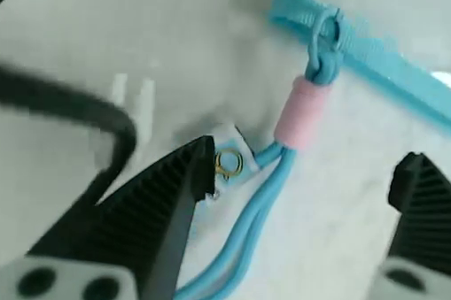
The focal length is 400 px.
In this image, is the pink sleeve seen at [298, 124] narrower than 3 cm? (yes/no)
yes
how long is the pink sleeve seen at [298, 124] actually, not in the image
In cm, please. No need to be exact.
3 cm
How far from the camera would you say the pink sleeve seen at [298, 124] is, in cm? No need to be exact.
17 cm
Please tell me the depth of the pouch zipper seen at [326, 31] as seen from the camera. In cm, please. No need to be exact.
16 cm
